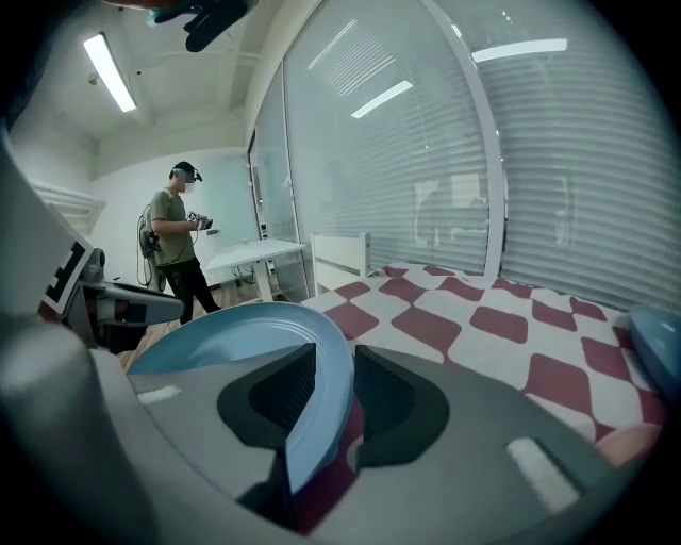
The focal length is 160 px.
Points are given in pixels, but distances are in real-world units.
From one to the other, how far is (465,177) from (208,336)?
0.555 metres

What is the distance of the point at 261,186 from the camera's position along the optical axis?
1737 millimetres

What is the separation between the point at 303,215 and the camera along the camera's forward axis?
98.2 centimetres

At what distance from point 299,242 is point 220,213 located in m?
2.083

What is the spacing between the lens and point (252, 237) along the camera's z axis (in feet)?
8.501

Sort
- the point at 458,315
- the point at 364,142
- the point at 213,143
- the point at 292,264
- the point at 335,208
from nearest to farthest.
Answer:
the point at 458,315
the point at 364,142
the point at 335,208
the point at 292,264
the point at 213,143

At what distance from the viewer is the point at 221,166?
2028 millimetres

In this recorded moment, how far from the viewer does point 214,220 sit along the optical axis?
216.4cm

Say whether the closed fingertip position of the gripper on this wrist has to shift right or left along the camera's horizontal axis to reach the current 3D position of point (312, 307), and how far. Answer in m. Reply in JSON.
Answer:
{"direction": "left", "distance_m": 0.039}

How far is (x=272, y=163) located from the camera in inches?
48.35

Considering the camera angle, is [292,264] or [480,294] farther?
[292,264]

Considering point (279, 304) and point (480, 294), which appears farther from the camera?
point (480, 294)

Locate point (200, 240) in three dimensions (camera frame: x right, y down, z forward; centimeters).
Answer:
(-220.6, -46.7, 209.1)

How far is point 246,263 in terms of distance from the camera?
80.9cm

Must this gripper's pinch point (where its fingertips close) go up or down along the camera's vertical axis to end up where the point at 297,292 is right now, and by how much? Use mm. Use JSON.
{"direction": "down", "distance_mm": 164}

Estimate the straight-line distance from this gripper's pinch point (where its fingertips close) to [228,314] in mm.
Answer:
169

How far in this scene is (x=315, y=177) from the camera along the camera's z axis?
0.762m

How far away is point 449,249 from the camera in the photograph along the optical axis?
1.186 feet

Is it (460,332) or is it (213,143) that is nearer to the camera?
(460,332)

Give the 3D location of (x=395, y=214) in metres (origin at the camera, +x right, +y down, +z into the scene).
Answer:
(0.173, -0.168, 0.466)

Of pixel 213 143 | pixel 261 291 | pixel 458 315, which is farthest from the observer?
pixel 213 143

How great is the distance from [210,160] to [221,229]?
3.879 ft

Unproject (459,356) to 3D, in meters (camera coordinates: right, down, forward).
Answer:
(0.127, 0.092, 0.135)

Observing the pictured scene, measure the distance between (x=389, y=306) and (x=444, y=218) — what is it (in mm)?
277

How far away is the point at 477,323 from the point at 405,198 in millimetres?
370

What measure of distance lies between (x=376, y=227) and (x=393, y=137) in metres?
0.289

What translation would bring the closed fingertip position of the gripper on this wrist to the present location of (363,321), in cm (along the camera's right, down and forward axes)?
(4.2, 2.2, 11.4)
